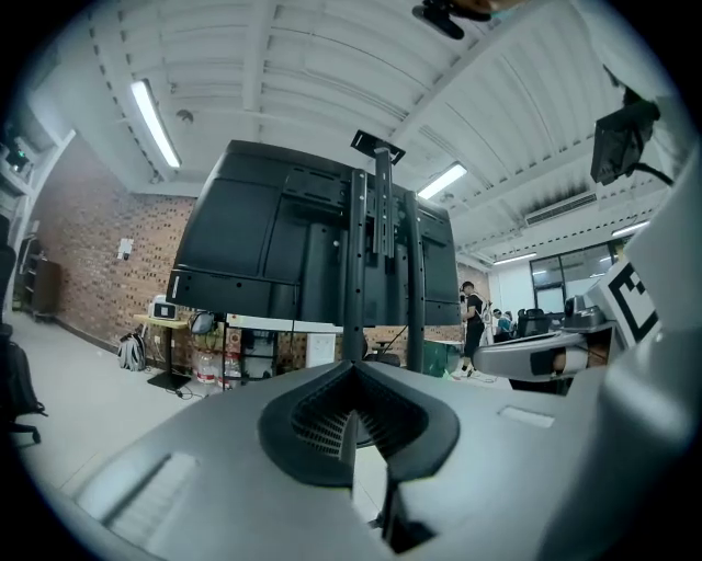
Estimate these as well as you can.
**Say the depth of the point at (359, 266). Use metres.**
0.397 metres

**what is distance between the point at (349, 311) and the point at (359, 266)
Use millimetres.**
110 millimetres

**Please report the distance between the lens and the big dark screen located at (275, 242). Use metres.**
0.458 metres

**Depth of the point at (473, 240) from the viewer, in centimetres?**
328.9 centimetres

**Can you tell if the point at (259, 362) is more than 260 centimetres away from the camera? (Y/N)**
N

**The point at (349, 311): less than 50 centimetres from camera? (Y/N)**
Y

